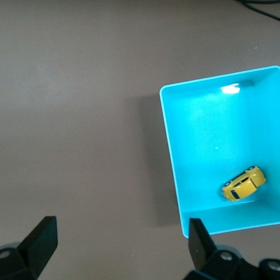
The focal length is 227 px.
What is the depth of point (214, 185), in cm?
55.9
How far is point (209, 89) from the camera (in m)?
0.532
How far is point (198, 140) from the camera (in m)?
0.547
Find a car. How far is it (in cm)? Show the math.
Location: (243, 182)
Edges: (225, 197), (263, 172)
Size in pixels = sqrt((263 - 225)^2 + (197 - 172)^2) = 45 px
Real size ≈ 10.5 cm
Depth = focal length * real size / size in pixels = 227 * 10.5 / 45 = 53.0 cm
